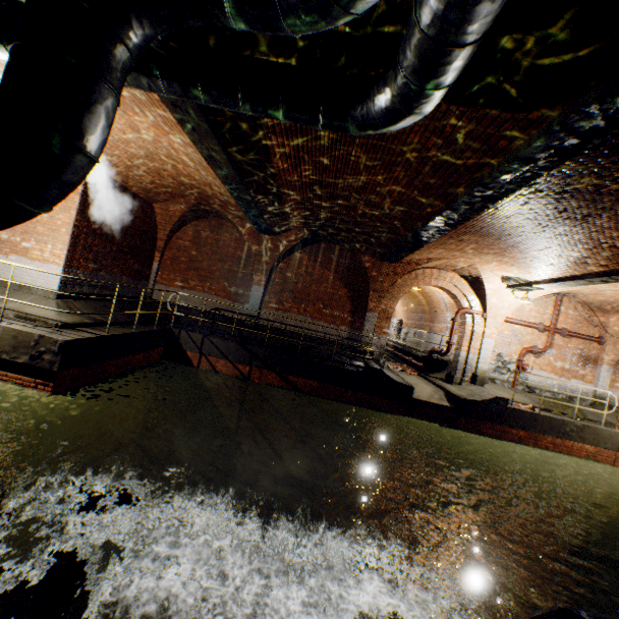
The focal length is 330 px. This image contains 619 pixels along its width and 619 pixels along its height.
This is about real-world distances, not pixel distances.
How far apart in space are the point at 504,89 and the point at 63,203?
35.5ft

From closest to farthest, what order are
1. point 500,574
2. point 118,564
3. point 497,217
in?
1. point 497,217
2. point 118,564
3. point 500,574

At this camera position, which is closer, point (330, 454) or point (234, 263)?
point (330, 454)

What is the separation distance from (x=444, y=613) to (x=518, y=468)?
5.40m

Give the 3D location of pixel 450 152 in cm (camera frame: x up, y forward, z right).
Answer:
(240, 491, 214)

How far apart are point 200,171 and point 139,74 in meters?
4.57

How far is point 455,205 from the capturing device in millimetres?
6080

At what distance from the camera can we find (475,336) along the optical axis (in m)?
13.9

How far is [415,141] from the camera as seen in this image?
501 centimetres

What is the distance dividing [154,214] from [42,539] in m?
13.1

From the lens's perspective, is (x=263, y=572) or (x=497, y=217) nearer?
(x=497, y=217)

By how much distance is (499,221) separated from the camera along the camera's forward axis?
7257 millimetres

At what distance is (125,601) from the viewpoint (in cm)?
709

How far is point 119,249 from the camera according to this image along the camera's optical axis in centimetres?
1154

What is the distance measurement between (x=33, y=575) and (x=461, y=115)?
5.78 m

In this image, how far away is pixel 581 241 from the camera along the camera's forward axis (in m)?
7.57

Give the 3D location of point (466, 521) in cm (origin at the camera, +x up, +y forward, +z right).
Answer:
(-742, 1158, 551)

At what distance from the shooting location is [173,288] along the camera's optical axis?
559 inches

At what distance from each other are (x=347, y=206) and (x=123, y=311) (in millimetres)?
8617

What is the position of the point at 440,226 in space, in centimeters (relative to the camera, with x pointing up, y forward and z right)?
(191, 743, 299)

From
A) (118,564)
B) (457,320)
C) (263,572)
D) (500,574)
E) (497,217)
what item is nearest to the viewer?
(497,217)

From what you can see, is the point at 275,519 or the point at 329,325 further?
the point at 329,325

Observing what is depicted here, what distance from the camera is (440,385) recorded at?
1361 centimetres
